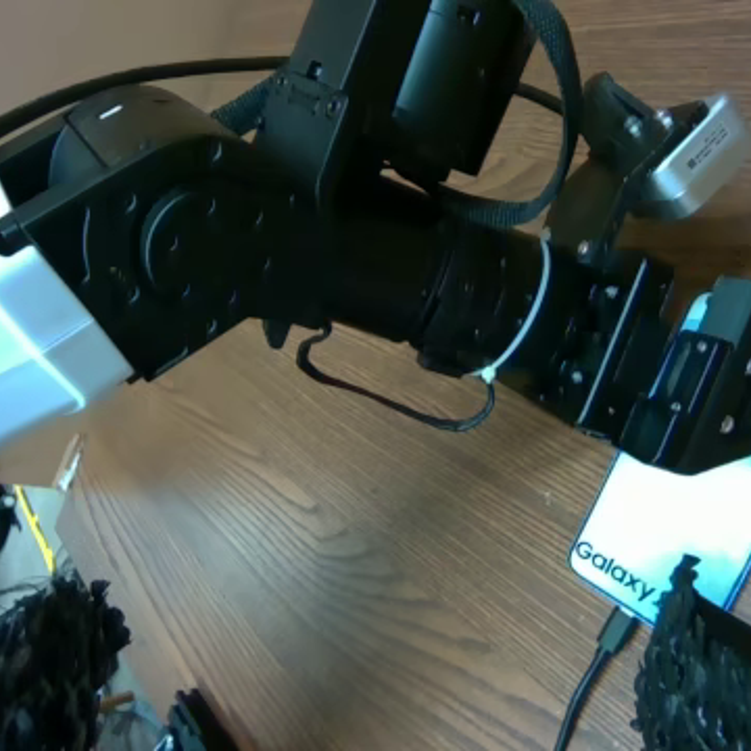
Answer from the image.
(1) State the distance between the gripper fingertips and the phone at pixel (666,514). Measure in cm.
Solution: 27.4 centimeters
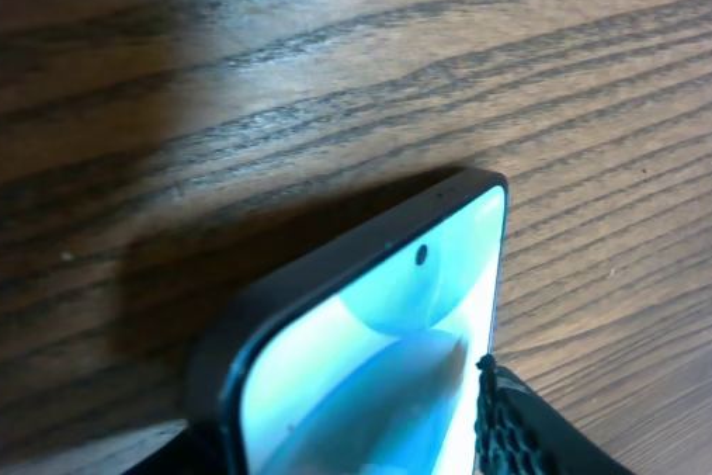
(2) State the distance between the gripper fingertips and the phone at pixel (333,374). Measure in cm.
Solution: 3.2 centimeters
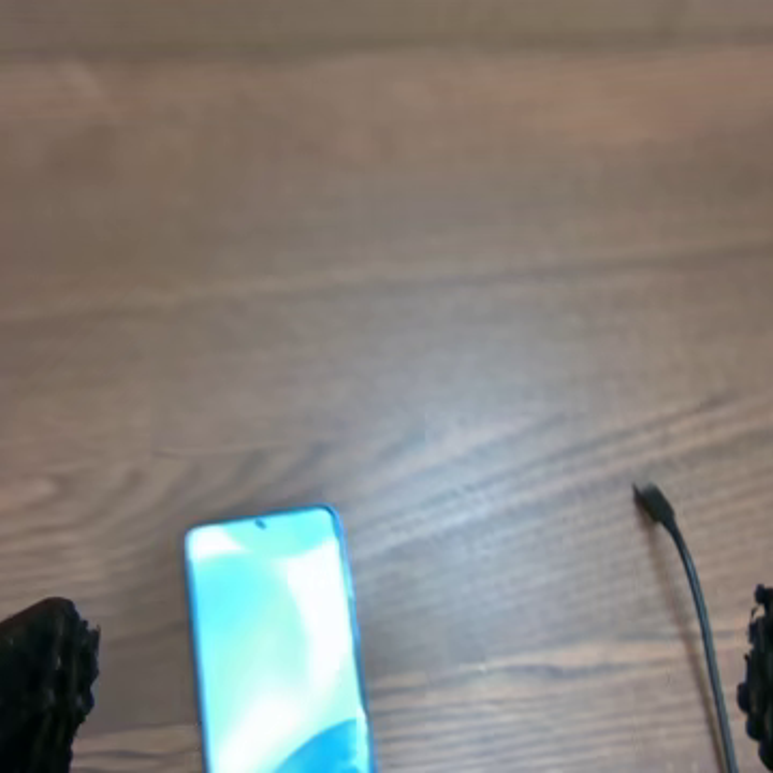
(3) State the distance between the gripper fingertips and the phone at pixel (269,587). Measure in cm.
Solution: 26.0 centimeters
